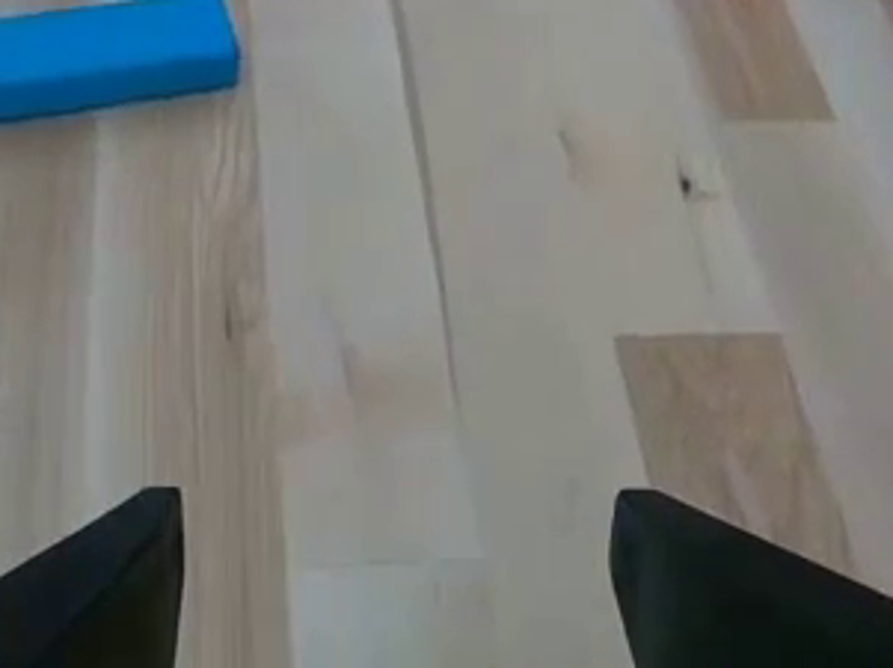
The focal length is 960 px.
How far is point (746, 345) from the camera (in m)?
0.249
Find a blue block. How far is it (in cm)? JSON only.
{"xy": [90, 54], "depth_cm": 25.4}
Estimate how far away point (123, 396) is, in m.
0.225
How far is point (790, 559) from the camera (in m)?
0.086
